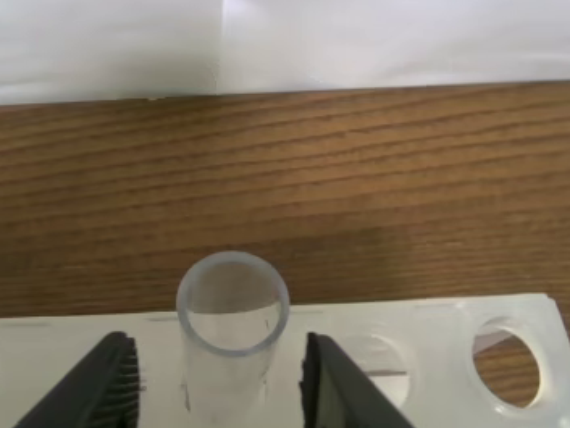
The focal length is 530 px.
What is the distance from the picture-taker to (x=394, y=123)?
0.264m

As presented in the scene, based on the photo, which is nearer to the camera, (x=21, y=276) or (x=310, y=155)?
(x=21, y=276)

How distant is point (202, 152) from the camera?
242 millimetres

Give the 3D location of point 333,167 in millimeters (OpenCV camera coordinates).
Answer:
(22, -22, 248)

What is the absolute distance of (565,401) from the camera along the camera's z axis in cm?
11.9

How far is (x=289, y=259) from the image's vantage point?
0.736 feet

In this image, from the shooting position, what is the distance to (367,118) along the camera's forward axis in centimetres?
26.3

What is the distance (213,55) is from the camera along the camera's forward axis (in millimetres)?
234

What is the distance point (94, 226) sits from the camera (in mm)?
219

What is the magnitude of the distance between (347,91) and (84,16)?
131 millimetres

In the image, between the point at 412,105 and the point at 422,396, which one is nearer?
the point at 422,396

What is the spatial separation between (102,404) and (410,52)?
21.9cm

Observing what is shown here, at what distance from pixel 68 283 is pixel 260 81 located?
0.423ft

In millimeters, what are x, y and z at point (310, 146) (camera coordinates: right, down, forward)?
(11, -32, 252)

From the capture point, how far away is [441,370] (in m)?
0.115

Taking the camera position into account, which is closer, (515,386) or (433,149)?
(515,386)

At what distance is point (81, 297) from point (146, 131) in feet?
0.277

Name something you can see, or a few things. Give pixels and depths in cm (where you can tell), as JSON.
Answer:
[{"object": "upright clear test tube", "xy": [231, 372]}, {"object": "plain white wall", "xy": [26, 4], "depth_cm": 19.4}]
